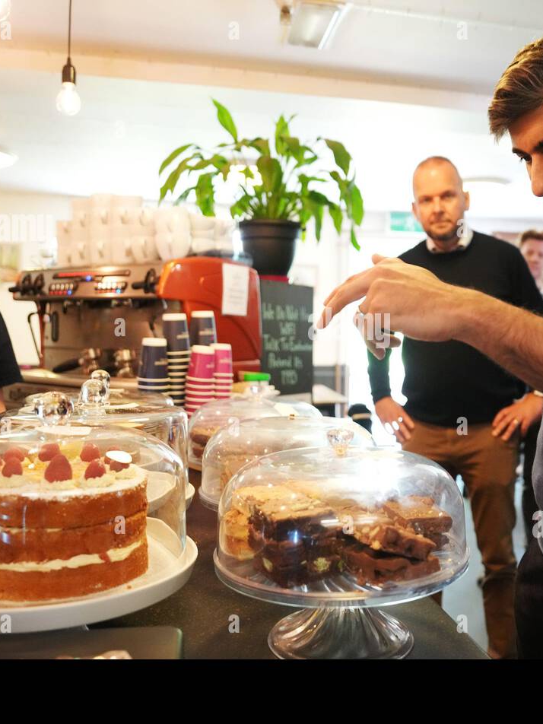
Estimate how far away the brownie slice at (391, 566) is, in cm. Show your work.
Edges: (343, 562), (439, 569)
True size: about 14.8 cm
Size in pixels = sqrt((439 - 343)^2 + (569 - 562)^2) = 96 px
Focal length: about 650 px
Depth = focal length * true size / size in pixels = 650 * 14.8 / 96 = 100.2 cm
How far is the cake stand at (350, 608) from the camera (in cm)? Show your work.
Edges: (214, 566), (466, 568)
True size: about 37.9 cm
Size in pixels = sqrt((466 - 214)^2 + (568 - 566)^2) = 252 px
Depth = focal length * true size / size in pixels = 650 * 37.9 / 252 = 97.8 cm
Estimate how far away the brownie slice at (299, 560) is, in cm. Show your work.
Edges: (258, 565), (340, 556)
True size: about 12.8 cm
Size in pixels = sqrt((340 - 258)^2 + (565 - 556)^2) = 82 px
Depth = focal length * true size / size in pixels = 650 * 12.8 / 82 = 101.5 cm
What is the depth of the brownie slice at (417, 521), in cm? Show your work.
Edges: (382, 506), (447, 541)
True size: about 12.6 cm
Size in pixels = sqrt((447 - 382)^2 + (541 - 506)^2) = 74 px
Depth = focal length * true size / size in pixels = 650 * 12.6 / 74 = 110.7 cm
